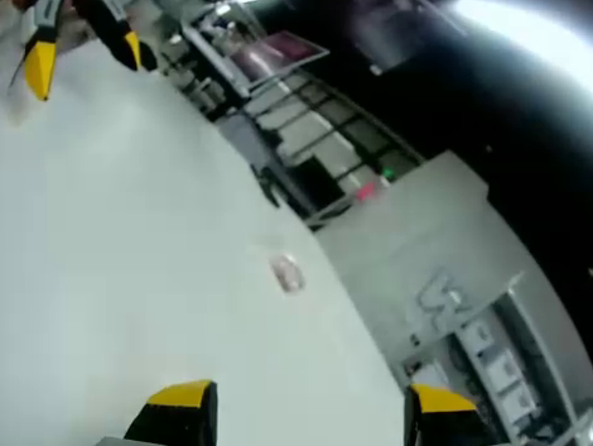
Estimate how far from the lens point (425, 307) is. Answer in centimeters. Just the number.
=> 237.7
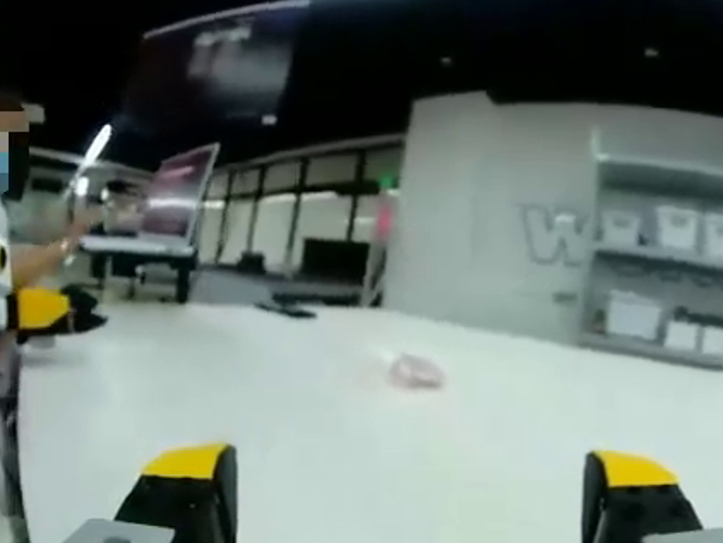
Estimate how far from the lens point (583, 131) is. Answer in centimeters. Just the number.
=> 247.8
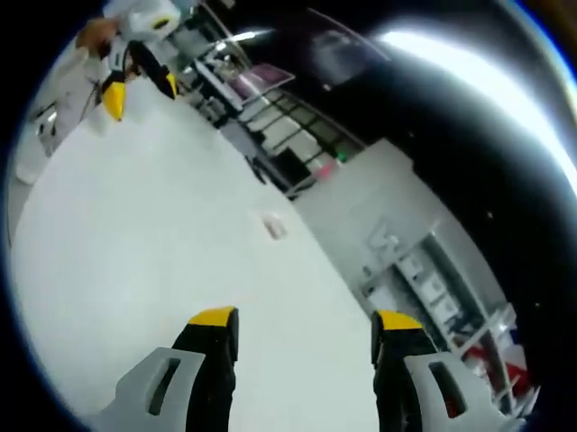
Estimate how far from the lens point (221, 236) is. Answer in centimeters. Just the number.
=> 26.2
